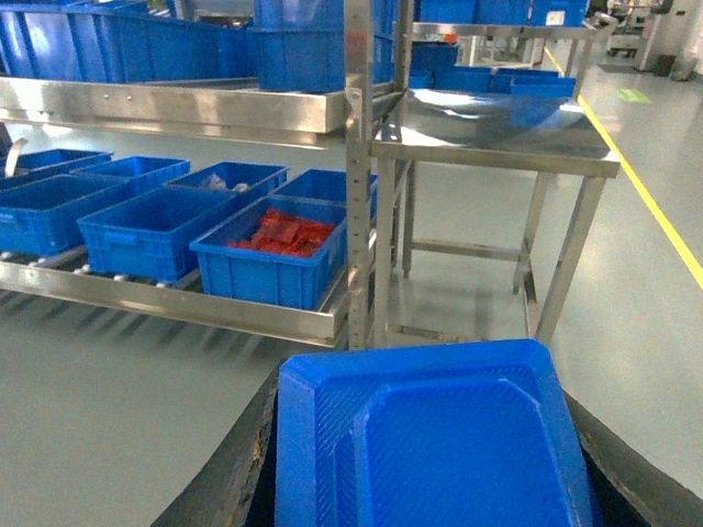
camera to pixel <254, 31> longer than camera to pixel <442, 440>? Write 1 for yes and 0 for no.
1

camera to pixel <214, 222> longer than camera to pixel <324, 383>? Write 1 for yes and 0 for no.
1

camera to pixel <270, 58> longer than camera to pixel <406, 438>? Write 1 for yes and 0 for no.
1

